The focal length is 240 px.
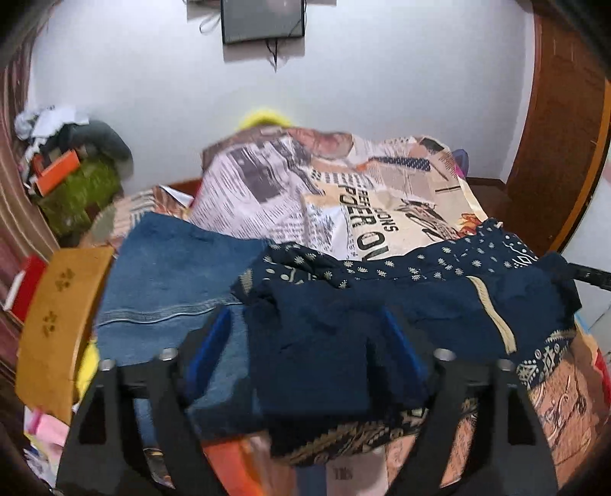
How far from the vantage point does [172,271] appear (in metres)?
0.23

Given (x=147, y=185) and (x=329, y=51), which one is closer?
(x=329, y=51)

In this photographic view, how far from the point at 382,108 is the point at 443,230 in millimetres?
1128

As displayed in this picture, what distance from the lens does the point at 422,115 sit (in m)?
1.21

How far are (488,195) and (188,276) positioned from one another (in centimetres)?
217.3

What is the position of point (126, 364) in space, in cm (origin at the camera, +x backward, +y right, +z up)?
(-13.4, -15.1, -9.9)

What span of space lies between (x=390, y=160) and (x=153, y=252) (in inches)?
22.08

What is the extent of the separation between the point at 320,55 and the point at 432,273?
1237mm

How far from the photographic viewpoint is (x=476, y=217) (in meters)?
0.52

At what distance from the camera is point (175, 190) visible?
698mm

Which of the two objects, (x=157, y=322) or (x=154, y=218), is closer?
(x=157, y=322)

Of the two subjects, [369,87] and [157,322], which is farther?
[369,87]

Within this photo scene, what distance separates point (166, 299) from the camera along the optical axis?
204 millimetres

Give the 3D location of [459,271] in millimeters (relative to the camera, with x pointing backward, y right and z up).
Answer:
(-238, 183, -30)

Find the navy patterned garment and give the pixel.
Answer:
(382, 305)

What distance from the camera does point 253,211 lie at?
411mm

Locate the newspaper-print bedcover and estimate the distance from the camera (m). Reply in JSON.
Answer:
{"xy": [298, 190], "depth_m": 0.442}

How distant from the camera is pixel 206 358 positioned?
0.07m

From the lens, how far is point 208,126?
3.633 ft
